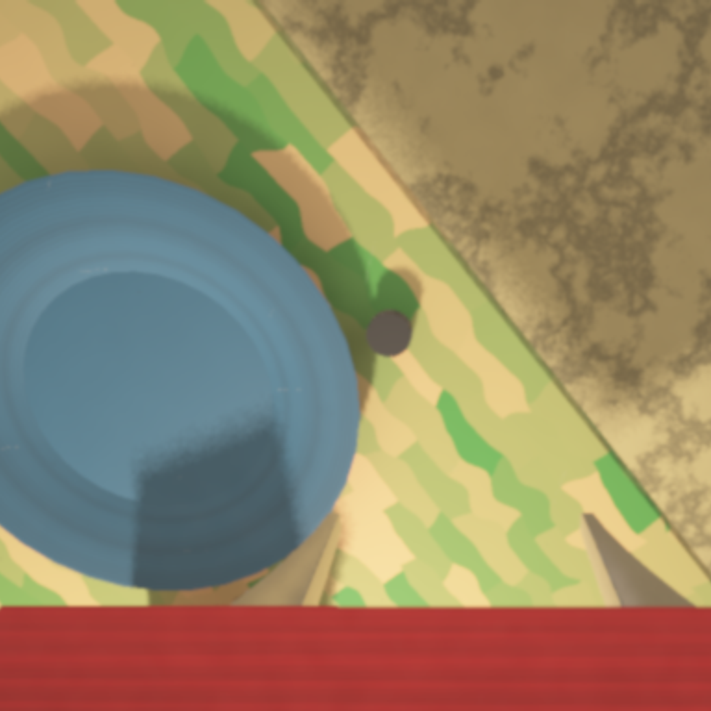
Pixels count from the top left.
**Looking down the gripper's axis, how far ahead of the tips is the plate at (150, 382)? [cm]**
21.0 cm

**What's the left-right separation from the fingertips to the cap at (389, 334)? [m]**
Left 0.040 m

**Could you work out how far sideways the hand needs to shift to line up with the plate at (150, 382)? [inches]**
Left 7.4 in

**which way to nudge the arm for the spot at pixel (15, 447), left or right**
Left

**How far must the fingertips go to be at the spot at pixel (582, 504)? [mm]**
260 mm

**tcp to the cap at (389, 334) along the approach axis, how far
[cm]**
20.1 cm

